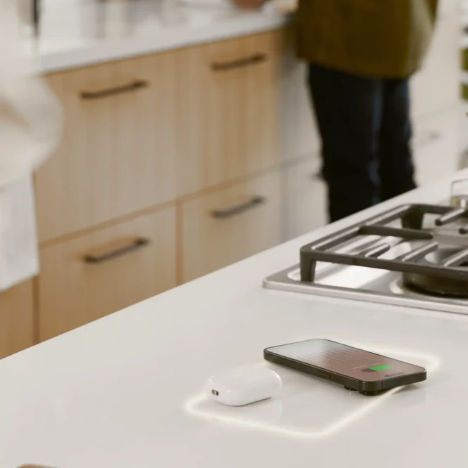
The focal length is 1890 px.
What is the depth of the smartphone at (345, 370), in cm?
200.8
